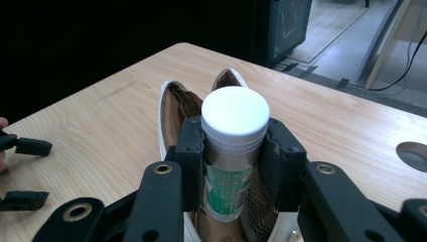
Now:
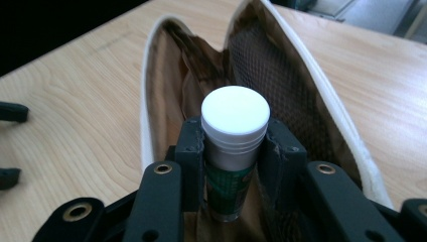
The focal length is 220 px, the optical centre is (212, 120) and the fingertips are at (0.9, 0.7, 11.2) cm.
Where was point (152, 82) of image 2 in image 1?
[164, 126]
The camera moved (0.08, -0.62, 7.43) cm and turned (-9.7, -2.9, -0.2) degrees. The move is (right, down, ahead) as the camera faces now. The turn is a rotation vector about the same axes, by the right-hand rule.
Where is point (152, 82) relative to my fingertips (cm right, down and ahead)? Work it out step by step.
In image 1: (164, 126)
Lens distortion: small
With the camera's turn undone = (164, 126) rotated by (9.7, 2.9, 0.2) degrees = (175, 89)
Parallax in x = 175 - 152 = 23 px
Pixels from centre = 175 - 212 = -37 px
Depth = (focal length * move right - pixels from centre * move ahead) / parallax = (220 * 0.08 - (-37) * 7.43) / 23 = (17.6 - (-274.91)) / 23 = 292.51 / 23 = 12.7 cm
Right of the camera = (x - centre x) * depth / focal length = (152 - 212) * 12.7 / 220 = -3.5 cm
Down from the camera = (y - centre y) * depth / focal length = (82 - 120) * 12.7 / 220 = -2.2 cm
Offset = (right, down, depth) - fingertips = (-3.5, -2.2, 12.7) - (0.9, 0.7, 11.2) = (-4.4, -2.9, 1.5) cm
Between the fingers? no
